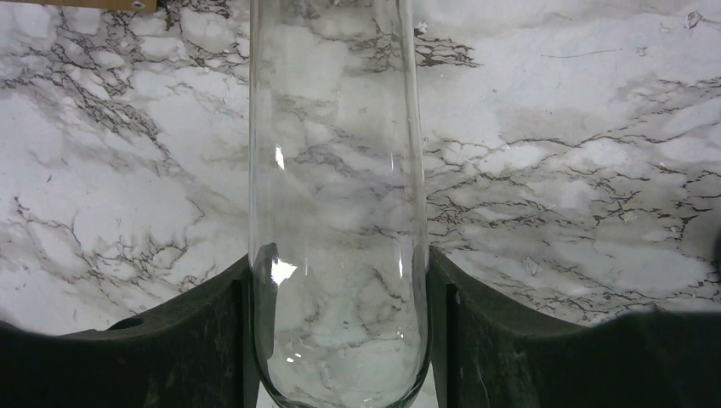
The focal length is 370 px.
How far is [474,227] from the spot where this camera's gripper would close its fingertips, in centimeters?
9.4

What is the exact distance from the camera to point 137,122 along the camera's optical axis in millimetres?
248

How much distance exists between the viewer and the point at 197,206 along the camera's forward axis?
24.6cm

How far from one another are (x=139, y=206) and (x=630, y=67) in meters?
0.309

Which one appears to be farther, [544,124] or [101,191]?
[101,191]

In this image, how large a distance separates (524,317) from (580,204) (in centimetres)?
15.2

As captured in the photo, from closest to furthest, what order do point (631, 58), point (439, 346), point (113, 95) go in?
point (439, 346), point (631, 58), point (113, 95)

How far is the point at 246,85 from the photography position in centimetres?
22.9

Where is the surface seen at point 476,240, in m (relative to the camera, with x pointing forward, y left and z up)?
(0.212, -0.066, -0.020)

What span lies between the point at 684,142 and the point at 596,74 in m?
0.056

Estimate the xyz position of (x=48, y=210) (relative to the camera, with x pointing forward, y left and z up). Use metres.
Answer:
(0.271, 0.233, -0.003)

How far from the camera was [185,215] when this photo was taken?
24.8 cm

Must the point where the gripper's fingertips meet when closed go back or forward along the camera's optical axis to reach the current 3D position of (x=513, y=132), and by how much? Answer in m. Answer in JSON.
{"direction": "forward", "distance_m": 0.053}

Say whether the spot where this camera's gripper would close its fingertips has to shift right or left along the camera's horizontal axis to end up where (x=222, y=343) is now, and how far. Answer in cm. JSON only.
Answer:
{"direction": "left", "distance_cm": 2.7}

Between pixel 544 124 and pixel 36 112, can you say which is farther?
pixel 36 112

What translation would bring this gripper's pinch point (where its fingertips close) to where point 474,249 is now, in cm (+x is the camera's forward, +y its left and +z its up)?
(6.4, -7.0, -0.6)

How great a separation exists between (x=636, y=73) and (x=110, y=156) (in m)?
0.326

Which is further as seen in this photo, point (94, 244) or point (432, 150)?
point (94, 244)

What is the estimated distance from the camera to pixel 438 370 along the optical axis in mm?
106

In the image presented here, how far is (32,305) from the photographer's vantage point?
0.934 ft

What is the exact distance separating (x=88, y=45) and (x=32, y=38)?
46mm

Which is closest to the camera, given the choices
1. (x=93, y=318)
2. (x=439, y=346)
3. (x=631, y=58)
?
(x=439, y=346)

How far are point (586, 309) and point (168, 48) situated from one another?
0.299m

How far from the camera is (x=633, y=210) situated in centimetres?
19.5

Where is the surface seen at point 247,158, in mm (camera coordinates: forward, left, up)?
(234, 73, 30)

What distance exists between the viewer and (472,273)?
21.5 centimetres

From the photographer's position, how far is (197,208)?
0.246 meters
